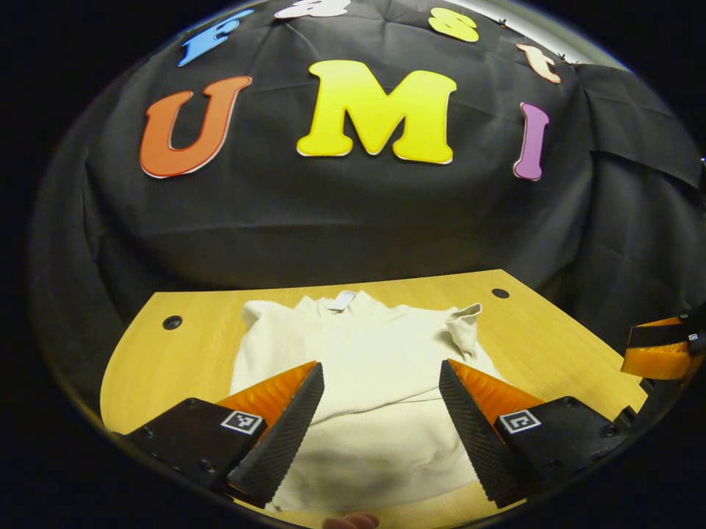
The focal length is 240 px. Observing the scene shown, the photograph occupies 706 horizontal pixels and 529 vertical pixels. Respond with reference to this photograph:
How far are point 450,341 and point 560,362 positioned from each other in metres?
0.25

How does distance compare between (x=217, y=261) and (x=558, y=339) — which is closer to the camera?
(x=558, y=339)

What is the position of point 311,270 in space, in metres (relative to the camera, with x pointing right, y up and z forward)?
(-0.101, -0.017, 0.563)

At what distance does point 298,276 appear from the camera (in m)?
0.56

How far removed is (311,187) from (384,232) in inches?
8.11

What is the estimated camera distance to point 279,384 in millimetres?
111

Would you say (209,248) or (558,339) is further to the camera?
(209,248)

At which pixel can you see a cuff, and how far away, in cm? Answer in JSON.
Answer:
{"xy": [466, 324], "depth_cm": 32.4}

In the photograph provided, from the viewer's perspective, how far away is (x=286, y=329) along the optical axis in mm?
335

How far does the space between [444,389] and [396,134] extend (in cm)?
52.2

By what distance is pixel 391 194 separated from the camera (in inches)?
19.69

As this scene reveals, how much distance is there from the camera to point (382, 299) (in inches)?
21.18

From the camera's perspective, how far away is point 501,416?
0.06 metres

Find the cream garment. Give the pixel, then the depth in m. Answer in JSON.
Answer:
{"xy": [366, 367], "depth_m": 0.318}

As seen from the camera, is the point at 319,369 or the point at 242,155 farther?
the point at 242,155

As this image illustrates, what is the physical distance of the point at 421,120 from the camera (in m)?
0.42

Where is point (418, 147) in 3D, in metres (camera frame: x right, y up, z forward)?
(0.138, 0.302, 0.453)

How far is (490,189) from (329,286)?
0.51m

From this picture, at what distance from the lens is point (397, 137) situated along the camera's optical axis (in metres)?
0.44
